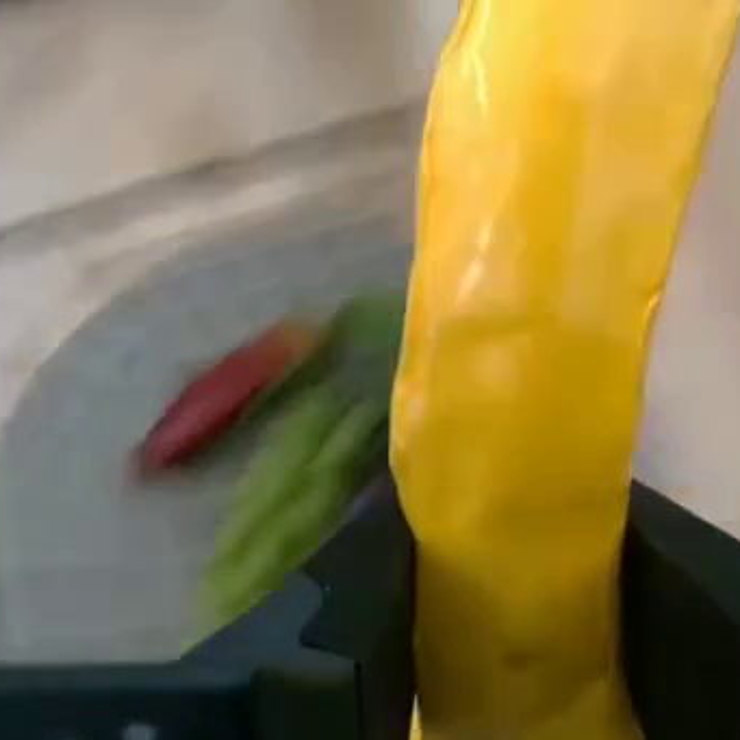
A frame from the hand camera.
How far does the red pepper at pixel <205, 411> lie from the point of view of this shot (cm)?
36.1

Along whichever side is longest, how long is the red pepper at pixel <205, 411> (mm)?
124

